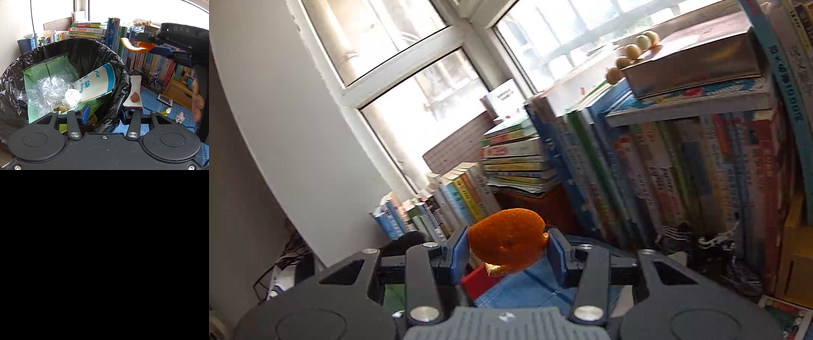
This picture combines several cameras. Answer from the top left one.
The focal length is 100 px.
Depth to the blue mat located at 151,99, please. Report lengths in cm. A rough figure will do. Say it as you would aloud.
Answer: Forty-one centimetres
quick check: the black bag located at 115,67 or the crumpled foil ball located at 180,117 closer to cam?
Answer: The black bag
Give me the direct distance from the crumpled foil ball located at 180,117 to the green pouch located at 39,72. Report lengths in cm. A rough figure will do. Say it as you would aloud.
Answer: Fifty-five centimetres
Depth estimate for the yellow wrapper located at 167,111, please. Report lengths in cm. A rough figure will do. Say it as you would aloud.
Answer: Thirty-four centimetres
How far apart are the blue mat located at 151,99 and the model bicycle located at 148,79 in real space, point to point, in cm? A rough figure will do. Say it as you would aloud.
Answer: Nine centimetres
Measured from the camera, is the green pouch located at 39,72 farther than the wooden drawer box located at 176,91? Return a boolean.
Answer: False
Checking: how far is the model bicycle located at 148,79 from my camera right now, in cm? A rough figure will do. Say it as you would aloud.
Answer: Forty-three centimetres
